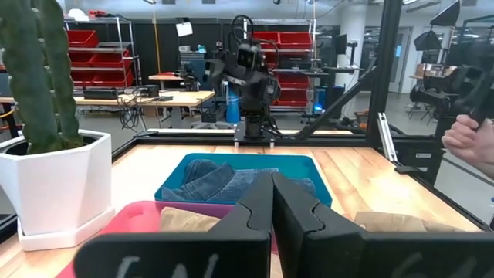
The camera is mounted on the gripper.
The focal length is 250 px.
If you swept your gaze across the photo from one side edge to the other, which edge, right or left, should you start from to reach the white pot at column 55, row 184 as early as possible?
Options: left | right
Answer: left
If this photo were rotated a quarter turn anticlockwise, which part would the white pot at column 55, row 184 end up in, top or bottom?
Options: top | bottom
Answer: bottom
